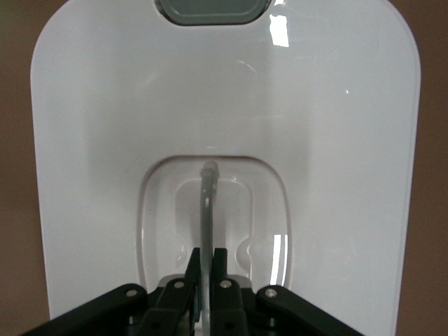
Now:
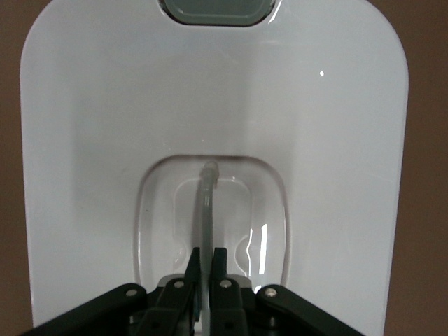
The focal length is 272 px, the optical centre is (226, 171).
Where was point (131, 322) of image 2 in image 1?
on the gripper
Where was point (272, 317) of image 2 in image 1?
on the gripper
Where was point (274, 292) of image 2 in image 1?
on the gripper
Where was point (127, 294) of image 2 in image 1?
on the gripper
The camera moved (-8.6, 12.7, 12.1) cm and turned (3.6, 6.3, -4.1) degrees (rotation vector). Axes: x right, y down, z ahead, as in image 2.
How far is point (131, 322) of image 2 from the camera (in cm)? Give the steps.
In image 1: it moves with the camera, so can't triangulate
Depth ≈ 10.6 cm
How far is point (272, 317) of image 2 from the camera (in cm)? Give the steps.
In image 1: it moves with the camera, so can't triangulate
Depth ≈ 10.4 cm
